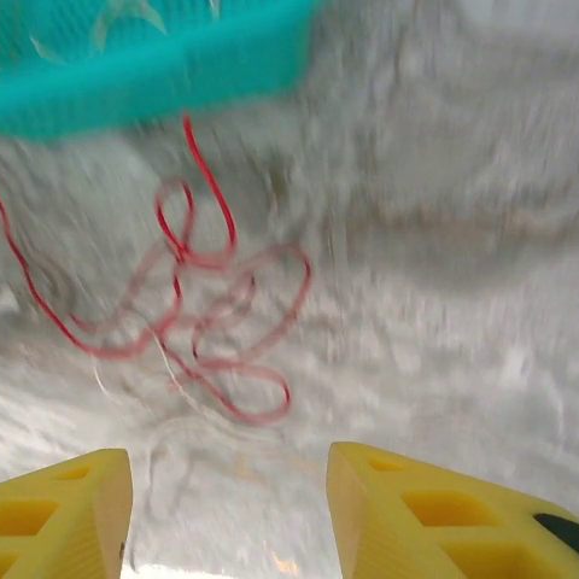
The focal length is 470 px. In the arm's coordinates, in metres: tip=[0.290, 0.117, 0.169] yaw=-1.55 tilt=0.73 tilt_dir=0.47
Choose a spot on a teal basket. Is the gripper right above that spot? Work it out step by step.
Teal basket: pixel (81, 72)
Where the gripper would land: (338, 417)
Error right in the image: about -0.077 m
Error up in the image: about 0.140 m
Image right, in the arm's axes = (cos(yaw), sin(yaw)) = (cos(-1.55), sin(-1.55)) = (0.021, -1.000)
Image up, in the arm's axes = (-sin(yaw), cos(yaw)) = (1.000, 0.021)
Move = error right * image right + error up * image up = -0.077 * (0.021, -1.000) + 0.140 * (1.000, 0.021) = (0.138, 0.080) m
Goal = tip + move = (0.290, 0.117) + (0.138, 0.080) = (0.428, 0.197) m
Length of the move = sqrt(0.138^2 + 0.080^2) = 0.160 m
Lined up (within 0.02 m)? 0.160 >= 0.02, so no
